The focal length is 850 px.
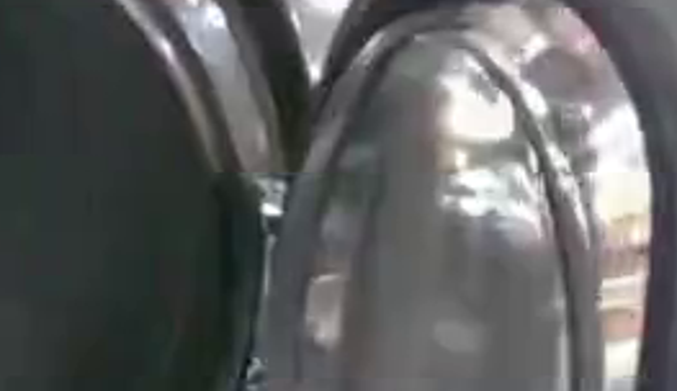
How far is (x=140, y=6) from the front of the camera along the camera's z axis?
52.7cm

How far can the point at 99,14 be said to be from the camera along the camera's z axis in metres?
0.521

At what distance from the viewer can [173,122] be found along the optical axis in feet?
1.855

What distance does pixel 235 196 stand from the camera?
593mm

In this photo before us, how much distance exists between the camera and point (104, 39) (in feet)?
1.740
